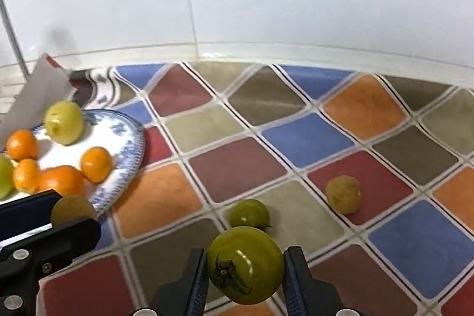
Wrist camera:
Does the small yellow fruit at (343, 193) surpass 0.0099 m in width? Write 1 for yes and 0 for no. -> 1
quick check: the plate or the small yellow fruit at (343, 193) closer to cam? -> The small yellow fruit.
